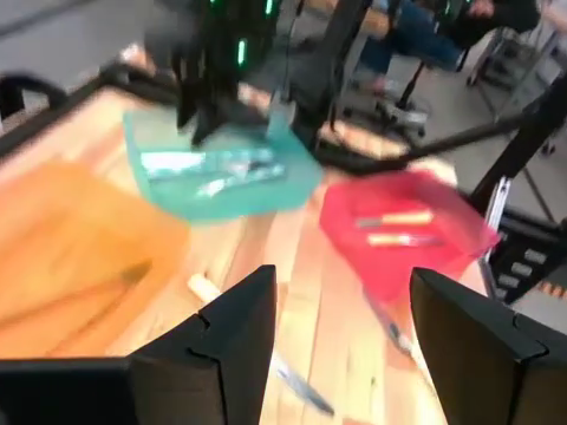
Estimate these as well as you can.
Is it the case that the spot at pixel (488,188) is closer to the camera than the spot at pixel (312,406)?
1: Yes 2: No
-> 2: No
Let me check the distance from the spot at pixel (559,141) to the spot at pixel (427,56).
1: 761mm 2: 2417mm 3: 1356mm
-> 2: 2417mm
Depth-wise, how much farther is the spot at pixel (427,56) than the spot at pixel (251,368)?
1: 2139mm 2: 1420mm
-> 1: 2139mm
